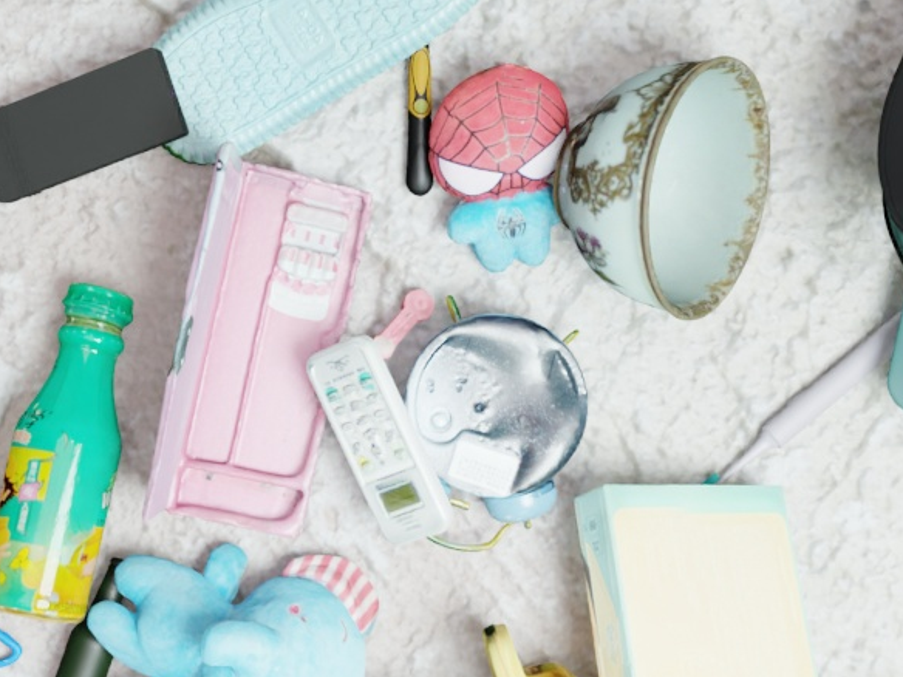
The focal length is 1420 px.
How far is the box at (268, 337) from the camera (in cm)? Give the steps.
Opposite edges: (295, 172), (220, 522)
True size: about 22.1 cm
Size in the image = sqrt((295 - 220)^2 + (522 - 172)^2) = 358 px
Distance from the camera = focal length * true size / size in the image = 1420 * 22.1 / 358 = 87.7 cm
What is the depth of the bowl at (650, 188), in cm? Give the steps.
Opposite edges: (678, 63), (679, 319)
True size: about 16.0 cm
Size in the image = sqrt((679 - 678)^2 + (319 - 63)^2) = 256 px
Distance from the camera = focal length * true size / size in the image = 1420 * 16.0 / 256 = 88.8 cm
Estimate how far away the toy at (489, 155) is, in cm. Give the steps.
Opposite edges: (516, 65), (492, 273)
True size: about 13.4 cm
Size in the image = sqrt((516 - 492)^2 + (273 - 65)^2) = 209 px
Distance from the camera = focal length * true size / size in the image = 1420 * 13.4 / 209 = 91.0 cm
